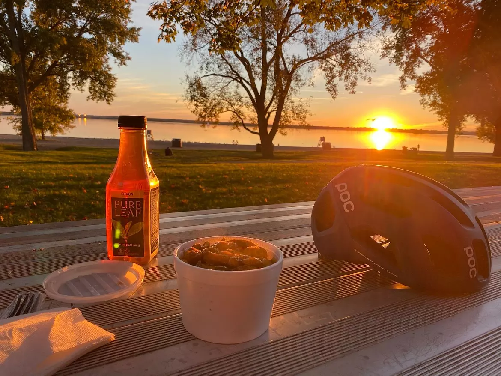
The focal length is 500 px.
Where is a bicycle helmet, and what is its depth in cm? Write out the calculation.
Pixel: (403, 229)
Opposite edges: (318, 195), (490, 264)
Size in the image = sqrt((490 - 318)**2 + (264 - 195)**2) = 185 px
Physical size ~ 24.6 cm
Distance from the camera = focal length * physical size / size in the image = 500 * 24.6 / 185 = 66.5 cm
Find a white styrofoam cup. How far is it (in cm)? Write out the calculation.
Pixel: (227, 296)
Opposite edges: (180, 298), (276, 292)
Size in the image = sqrt((276 - 180)**2 + (298 - 292)**2) = 96 px
Physical size ~ 10.2 cm
Distance from the camera = focal length * physical size / size in the image = 500 * 10.2 / 96 = 53.1 cm
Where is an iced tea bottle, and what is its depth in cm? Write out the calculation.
Pixel: (132, 197)
Opposite edges: (132, 116), (132, 261)
Size in the image = 261 - 116 = 145 px
Physical size ~ 20.8 cm
Distance from the camera = focal length * physical size / size in the image = 500 * 20.8 / 145 = 71.7 cm
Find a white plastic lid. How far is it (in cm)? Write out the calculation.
Pixel: (93, 282)
Opposite edges: (44, 287), (143, 275)
Size in the image = sqrt((143 - 44)**2 + (287 - 275)**2) = 100 px
Physical size ~ 13.0 cm
Distance from the camera = focal length * physical size / size in the image = 500 * 13.0 / 100 = 65.0 cm
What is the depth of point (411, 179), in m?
0.67
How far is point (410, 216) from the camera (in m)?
0.66
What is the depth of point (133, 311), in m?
0.59
